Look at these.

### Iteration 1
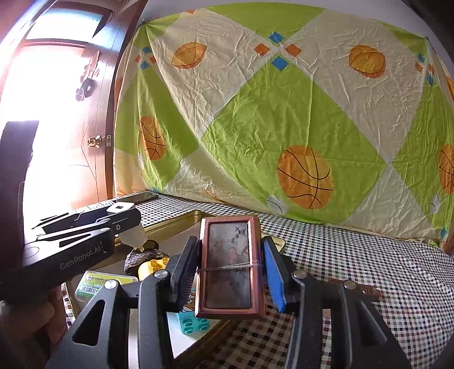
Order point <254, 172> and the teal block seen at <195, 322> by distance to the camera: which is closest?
The teal block seen at <195, 322>
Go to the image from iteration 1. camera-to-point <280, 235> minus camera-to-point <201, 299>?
Roughly 29.3 cm
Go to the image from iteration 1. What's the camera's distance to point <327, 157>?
Roughly 37.5 cm

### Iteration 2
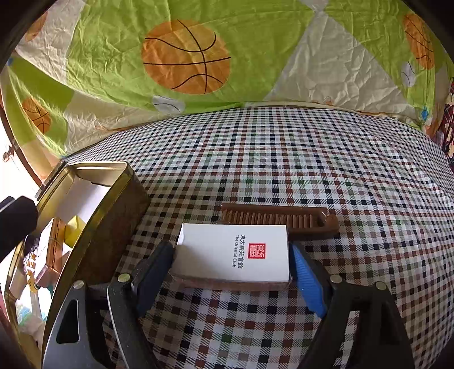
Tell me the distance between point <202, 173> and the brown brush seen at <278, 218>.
Roughly 10.7 cm
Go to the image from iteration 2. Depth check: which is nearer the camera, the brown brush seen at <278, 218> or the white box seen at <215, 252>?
The white box
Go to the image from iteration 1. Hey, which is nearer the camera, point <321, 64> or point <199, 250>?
Point <199, 250>
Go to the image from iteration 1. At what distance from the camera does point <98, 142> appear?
Roughly 62.5 cm
